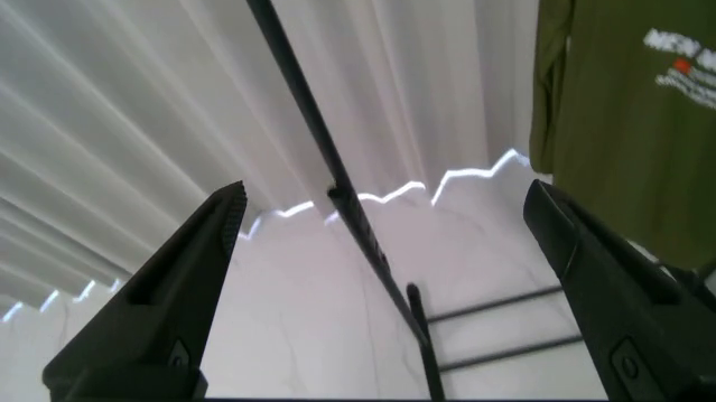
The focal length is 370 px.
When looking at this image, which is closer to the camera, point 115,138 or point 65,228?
point 115,138

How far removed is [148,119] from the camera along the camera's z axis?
3.441 ft

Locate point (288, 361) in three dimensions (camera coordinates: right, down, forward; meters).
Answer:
(-0.218, 0.505, 1.138)

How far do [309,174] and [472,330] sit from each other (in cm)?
72.3

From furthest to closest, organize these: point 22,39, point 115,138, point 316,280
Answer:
point 316,280 > point 115,138 > point 22,39

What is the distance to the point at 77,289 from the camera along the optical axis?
5.136 feet

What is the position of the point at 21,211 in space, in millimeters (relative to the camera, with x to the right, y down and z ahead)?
(-1128, 34, 1196)

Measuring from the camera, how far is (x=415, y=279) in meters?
1.18

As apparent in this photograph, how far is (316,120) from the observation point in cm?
37.0

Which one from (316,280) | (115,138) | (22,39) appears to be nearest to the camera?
(22,39)

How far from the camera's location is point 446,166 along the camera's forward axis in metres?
1.38

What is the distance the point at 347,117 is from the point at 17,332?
5.658ft

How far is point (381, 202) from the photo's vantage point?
143.2cm

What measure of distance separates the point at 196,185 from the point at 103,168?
27.7 cm

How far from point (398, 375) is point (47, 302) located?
1.62 metres

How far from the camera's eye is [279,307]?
1271mm

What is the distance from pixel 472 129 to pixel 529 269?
496mm

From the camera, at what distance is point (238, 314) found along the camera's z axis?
130.6cm

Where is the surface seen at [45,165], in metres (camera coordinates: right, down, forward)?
(-0.957, -0.110, 1.091)

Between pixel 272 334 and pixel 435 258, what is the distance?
0.60 m

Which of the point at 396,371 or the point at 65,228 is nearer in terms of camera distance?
the point at 396,371

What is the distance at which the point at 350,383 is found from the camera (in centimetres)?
104.1

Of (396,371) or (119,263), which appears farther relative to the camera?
(119,263)
